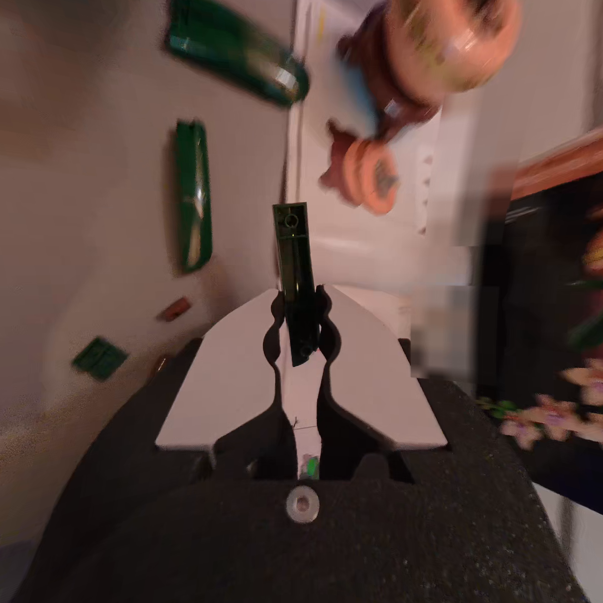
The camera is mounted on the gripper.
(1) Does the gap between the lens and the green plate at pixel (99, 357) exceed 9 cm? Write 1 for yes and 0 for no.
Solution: 1
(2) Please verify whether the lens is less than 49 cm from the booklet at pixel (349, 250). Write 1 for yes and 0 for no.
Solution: 1
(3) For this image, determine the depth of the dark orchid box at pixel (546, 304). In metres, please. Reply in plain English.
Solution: The dark orchid box at pixel (546, 304) has a depth from the camera of 0.220 m.
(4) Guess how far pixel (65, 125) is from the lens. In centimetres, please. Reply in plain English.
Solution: The range from the camera to pixel (65, 125) is 13.9 cm.
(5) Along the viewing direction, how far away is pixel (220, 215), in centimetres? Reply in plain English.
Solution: The range from the camera to pixel (220, 215) is 16.9 cm.
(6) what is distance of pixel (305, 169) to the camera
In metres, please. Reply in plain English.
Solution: Pixel (305, 169) has a depth from the camera of 0.191 m.
